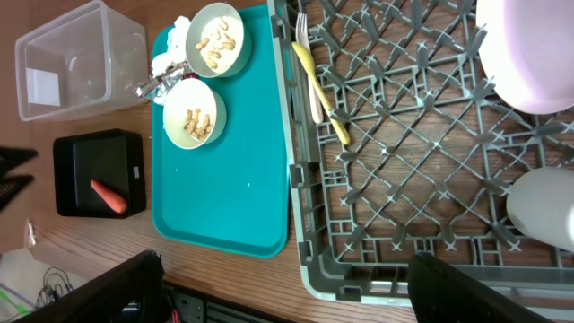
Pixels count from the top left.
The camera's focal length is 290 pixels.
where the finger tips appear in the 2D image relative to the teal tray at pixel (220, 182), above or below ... below
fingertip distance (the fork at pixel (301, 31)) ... 0.38 m
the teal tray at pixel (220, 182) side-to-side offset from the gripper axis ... left by 0.12 m
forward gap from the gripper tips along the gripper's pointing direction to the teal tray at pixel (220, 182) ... 0.39 m
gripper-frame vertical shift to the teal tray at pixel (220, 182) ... down by 0.18 m
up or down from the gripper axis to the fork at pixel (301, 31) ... up
